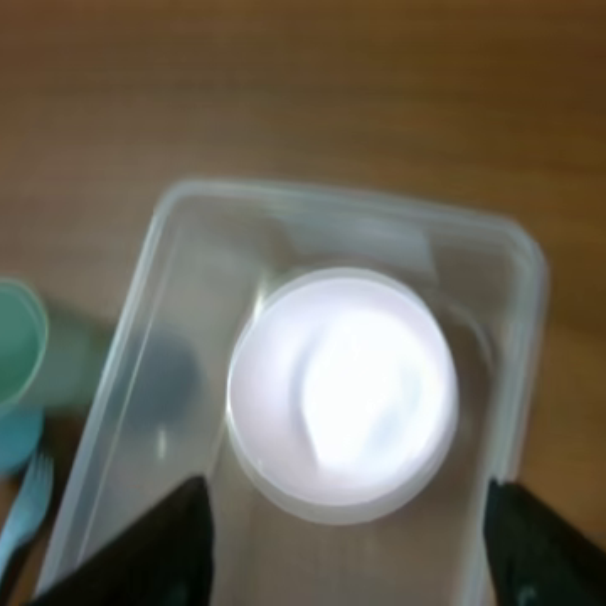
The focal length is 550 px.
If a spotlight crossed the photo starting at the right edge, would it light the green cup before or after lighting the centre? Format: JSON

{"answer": "after"}

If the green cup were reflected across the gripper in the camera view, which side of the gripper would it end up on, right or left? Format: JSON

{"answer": "right"}

